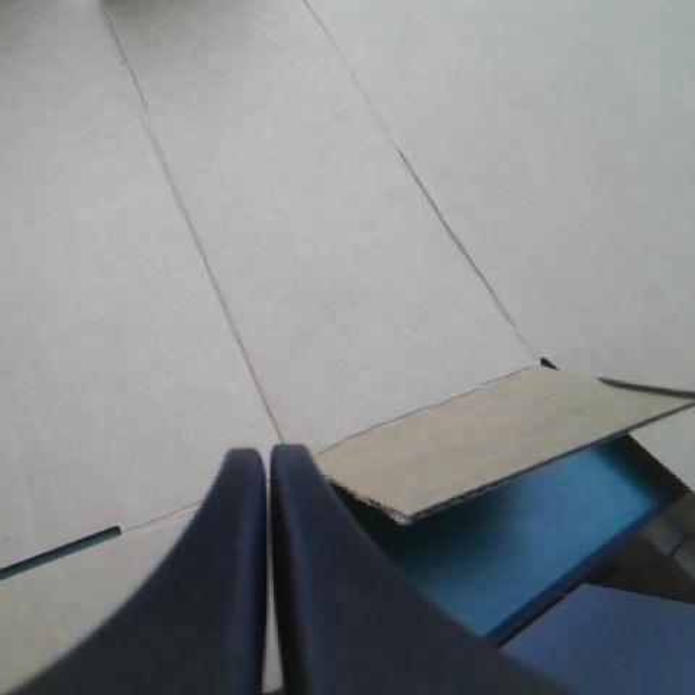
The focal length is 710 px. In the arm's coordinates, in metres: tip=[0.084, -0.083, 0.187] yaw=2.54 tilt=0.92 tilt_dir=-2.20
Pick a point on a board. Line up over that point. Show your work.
Board: pixel (20, 290)
Spot straight below the gripper: (256, 622)
Offset right in the picture ≈ -0.092 m
Offset up in the picture ≈ 0.123 m
Picture right, in the arm's axes = (cos(yaw), sin(yaw)) = (cos(2.54), sin(2.54)) = (-0.824, 0.566)
Picture up, in the arm's axes = (-sin(yaw), cos(yaw)) = (-0.566, -0.824)
Move = offset right × picture right + offset up × picture up = -0.092 × (-0.824, 0.566) + 0.123 × (-0.566, -0.824) = (0.006, -0.153) m
Goal = tip + move = (0.084, -0.083) + (0.006, -0.153) = (0.090, -0.236) m
Distance to move = √(0.006² + (-0.153)²) = 0.153 m
Already lined up (within 0.02 m)? 0.153 ≥ 0.02, so no
